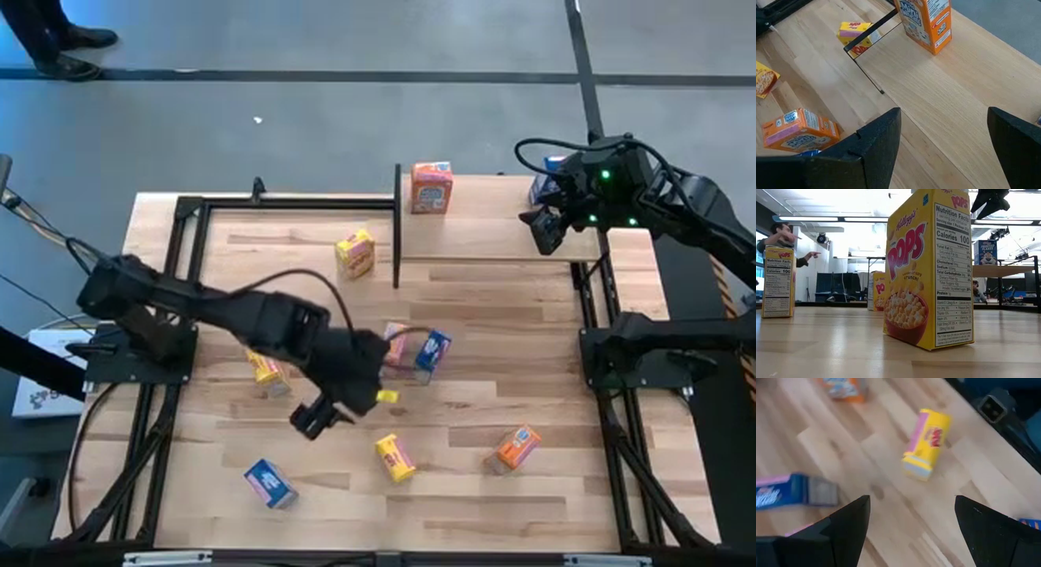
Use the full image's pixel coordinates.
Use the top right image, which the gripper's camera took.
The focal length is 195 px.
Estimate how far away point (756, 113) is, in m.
0.479
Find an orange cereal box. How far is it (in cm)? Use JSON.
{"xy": [918, 12], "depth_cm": 24.7}
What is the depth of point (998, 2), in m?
1.707
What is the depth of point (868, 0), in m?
0.616
